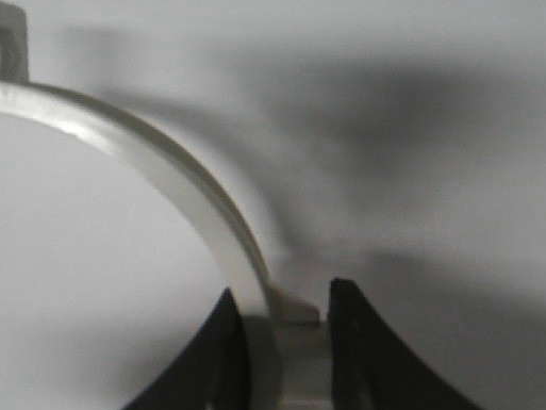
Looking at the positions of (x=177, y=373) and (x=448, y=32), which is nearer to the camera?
(x=177, y=373)

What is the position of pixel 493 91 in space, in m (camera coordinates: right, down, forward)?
(0.060, -0.031, 0.140)

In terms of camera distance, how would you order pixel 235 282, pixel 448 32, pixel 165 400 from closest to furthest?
pixel 165 400, pixel 235 282, pixel 448 32

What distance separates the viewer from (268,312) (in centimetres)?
10.0

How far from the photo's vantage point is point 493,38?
0.138 meters

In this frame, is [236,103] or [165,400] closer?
[165,400]

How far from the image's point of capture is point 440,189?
0.144m

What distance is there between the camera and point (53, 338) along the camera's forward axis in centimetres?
15.4

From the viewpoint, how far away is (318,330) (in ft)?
0.302

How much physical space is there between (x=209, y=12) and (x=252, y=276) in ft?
0.255

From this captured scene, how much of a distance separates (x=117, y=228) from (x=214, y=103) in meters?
0.044

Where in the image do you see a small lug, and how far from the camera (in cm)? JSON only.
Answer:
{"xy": [295, 313], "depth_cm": 10.4}

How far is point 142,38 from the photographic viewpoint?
13.9cm

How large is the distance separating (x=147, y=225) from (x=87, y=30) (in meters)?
0.054

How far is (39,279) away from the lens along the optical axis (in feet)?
0.496

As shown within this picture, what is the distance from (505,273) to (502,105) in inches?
1.83

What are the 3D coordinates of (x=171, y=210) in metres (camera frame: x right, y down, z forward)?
(-0.028, 0.001, 0.147)

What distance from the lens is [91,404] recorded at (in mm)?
156
